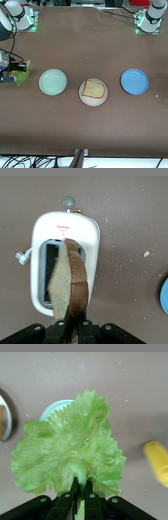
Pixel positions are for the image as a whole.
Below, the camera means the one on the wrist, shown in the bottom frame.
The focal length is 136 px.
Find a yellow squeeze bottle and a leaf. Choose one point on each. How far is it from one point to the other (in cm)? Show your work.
Yellow squeeze bottle: at (164, 464), depth ≈ 27.0 cm
Leaf: at (69, 457), depth ≈ 15.1 cm
Offset across the image ≈ 17.3 cm
Depth offset = 27.0 - 15.1 = 11.9 cm
Total distance = √(offset across the image² + depth offset²) = √(17.3² + 11.9²) = 21.0 cm
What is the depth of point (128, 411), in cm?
36.9
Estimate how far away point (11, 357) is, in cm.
37.5
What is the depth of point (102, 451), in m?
0.149
